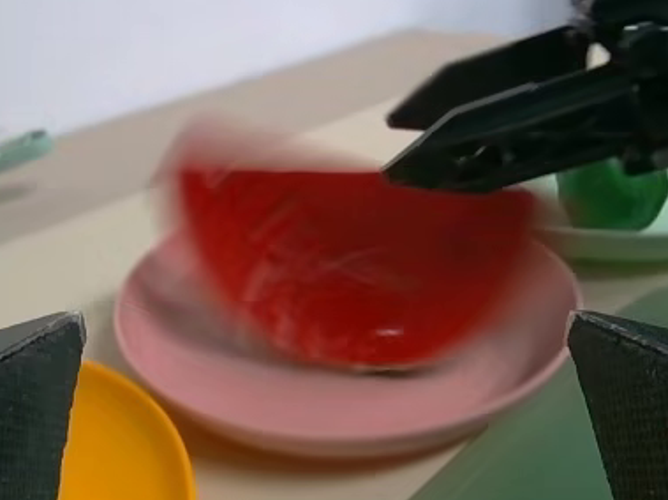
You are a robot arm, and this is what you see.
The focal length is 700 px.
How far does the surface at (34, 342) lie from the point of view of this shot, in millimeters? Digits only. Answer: 82
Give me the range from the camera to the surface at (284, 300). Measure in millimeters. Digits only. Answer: 277
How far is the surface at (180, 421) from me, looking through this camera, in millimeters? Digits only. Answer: 252
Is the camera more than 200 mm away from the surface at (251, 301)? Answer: Yes.
